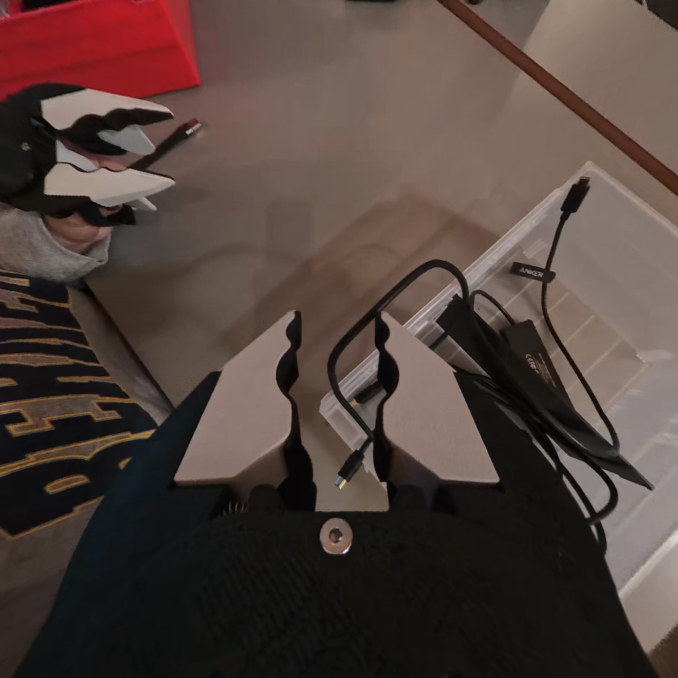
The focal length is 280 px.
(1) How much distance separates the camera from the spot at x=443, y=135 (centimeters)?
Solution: I'd estimate 34.7 cm.
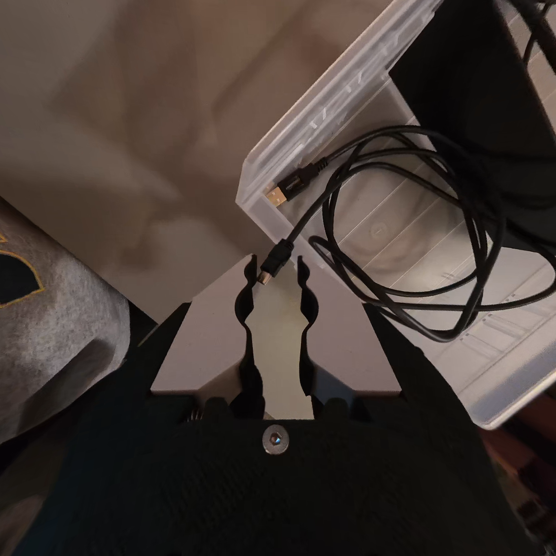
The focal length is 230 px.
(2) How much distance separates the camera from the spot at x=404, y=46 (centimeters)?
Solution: I'd estimate 14.4 cm.
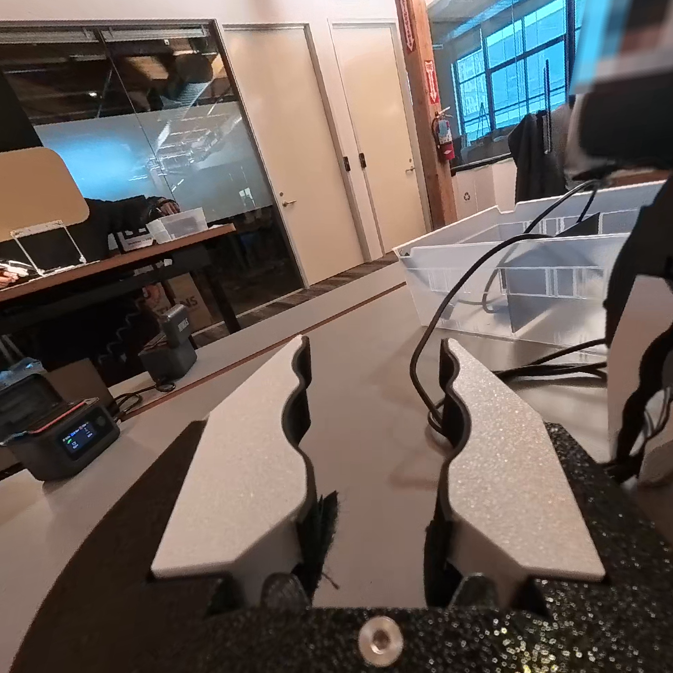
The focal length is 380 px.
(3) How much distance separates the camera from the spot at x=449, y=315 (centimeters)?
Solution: I'd estimate 43.7 cm.
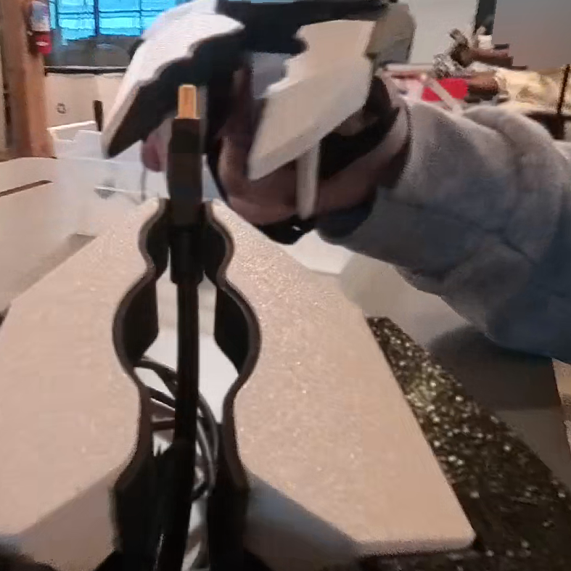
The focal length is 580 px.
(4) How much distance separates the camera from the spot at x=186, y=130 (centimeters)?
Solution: I'd estimate 13.7 cm.
